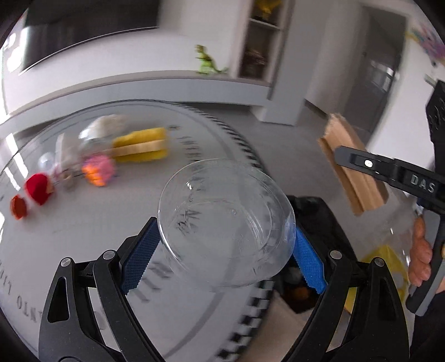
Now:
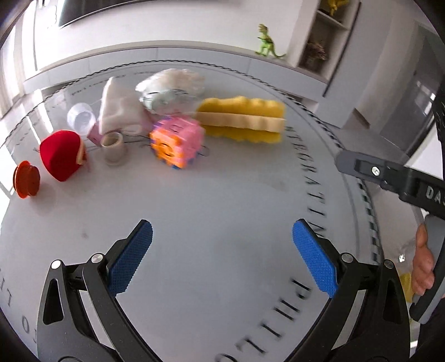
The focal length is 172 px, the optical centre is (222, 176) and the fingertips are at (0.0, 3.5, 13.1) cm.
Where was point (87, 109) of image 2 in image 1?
[51, 157]
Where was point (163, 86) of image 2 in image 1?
[98, 131]
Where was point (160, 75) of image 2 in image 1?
[95, 123]
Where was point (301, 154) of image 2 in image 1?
[193, 160]
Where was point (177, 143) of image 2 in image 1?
[95, 172]
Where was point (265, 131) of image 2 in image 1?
[151, 151]
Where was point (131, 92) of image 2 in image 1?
[75, 142]
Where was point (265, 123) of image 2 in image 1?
[148, 146]
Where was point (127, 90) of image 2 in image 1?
[73, 141]
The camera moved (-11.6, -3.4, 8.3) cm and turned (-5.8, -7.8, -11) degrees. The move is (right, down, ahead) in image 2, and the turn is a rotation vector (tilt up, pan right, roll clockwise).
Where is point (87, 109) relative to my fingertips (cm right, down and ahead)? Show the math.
Match in image 1: (51, 157)
Lens distortion: too large to triangulate
Estimated depth ≈ 15.1 cm
Right of the camera ≈ -16.8 cm
Down from the camera ≈ -8.3 cm
Offset = (right, down, depth) − fingertips = (-16.8, -8.3, 15.1) − (0.0, 3.5, 13.1) = (-16.8, -11.8, 2.0) cm
Between the fingers? no
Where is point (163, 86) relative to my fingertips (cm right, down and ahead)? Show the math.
Match in image 1: (98, 131)
Lens distortion: too large to triangulate
Estimated depth ≈ 23.3 cm
Right of the camera ≈ -9.3 cm
Down from the camera ≈ -14.2 cm
Offset = (right, down, depth) − fingertips = (-9.3, -14.2, 23.3) − (0.0, 3.5, 13.1) = (-9.3, -17.7, 10.2) cm
Between the fingers? no
